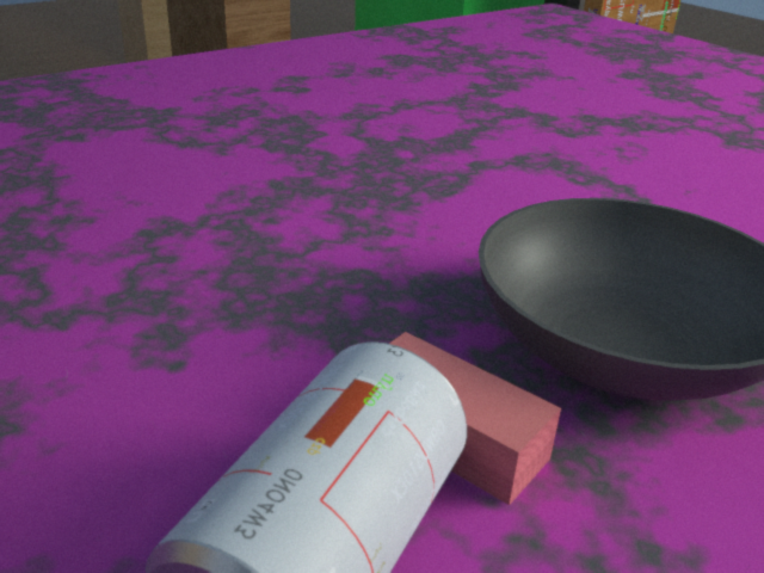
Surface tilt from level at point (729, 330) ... 36 degrees
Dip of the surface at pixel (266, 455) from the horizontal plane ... 23 degrees
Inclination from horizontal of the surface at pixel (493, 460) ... 90 degrees
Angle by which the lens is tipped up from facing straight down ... 58 degrees
